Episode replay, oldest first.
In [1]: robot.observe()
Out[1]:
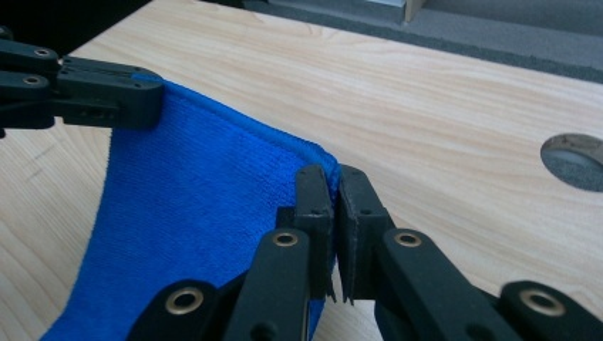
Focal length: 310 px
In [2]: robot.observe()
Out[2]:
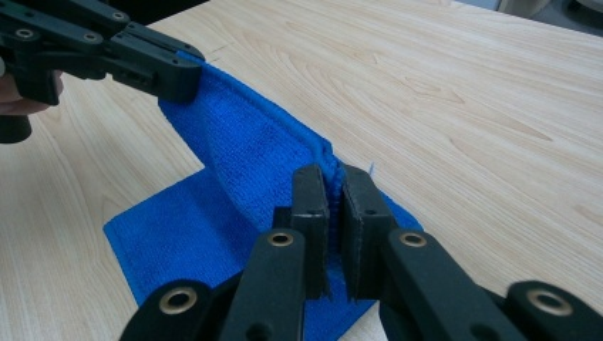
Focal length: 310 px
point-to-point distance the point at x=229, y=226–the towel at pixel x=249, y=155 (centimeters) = 8.9
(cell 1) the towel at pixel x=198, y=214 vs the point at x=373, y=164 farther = point at x=373, y=164
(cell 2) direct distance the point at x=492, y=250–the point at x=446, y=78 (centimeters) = 18.2
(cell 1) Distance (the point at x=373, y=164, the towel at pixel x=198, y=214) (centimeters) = 13.2
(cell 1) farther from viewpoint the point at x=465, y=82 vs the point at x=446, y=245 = point at x=465, y=82
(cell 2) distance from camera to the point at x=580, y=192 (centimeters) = 20.7
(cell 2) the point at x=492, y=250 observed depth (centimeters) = 18.6
